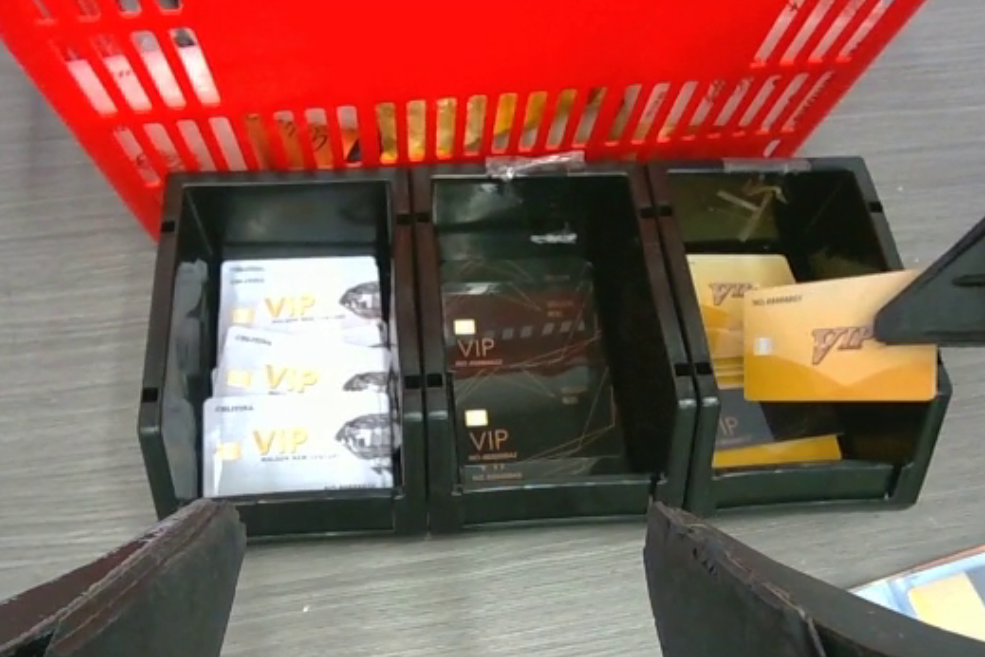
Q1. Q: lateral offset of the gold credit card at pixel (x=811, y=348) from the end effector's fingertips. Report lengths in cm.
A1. 16.5 cm right

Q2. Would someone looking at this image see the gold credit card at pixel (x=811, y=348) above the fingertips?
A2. yes

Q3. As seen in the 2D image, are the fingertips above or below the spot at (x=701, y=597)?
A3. above

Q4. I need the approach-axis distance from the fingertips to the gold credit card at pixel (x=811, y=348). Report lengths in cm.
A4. about 16.1 cm

